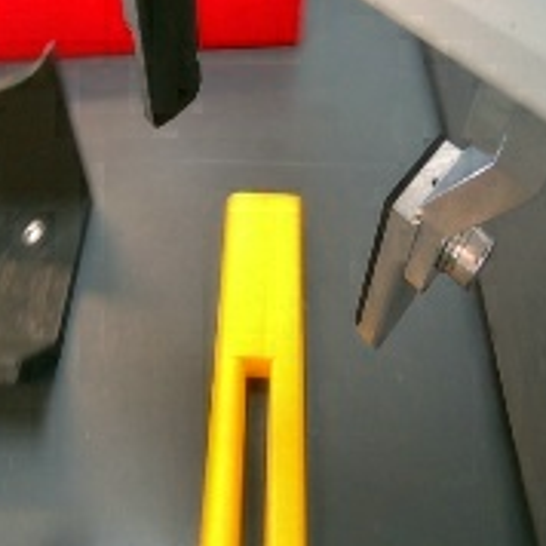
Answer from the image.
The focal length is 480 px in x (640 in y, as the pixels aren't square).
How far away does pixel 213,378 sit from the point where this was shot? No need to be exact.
22 cm.
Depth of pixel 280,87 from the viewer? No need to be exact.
32 cm.
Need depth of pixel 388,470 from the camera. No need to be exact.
21 cm.
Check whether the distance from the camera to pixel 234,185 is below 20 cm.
No.
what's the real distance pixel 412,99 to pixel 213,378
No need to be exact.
20 cm.
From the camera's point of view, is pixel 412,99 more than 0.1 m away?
Yes.
